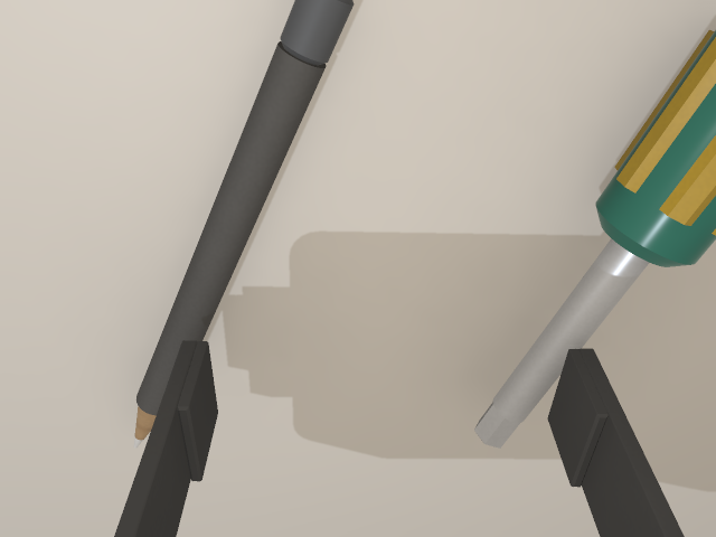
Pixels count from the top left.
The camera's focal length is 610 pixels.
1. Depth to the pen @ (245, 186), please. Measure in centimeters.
roughly 11.4 cm
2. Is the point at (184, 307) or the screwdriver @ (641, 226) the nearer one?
the screwdriver @ (641, 226)
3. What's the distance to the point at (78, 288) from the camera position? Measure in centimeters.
roughly 13.6 cm
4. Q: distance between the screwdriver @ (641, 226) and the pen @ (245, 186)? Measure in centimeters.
roughly 7.3 cm
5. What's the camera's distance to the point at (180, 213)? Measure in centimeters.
roughly 12.7 cm
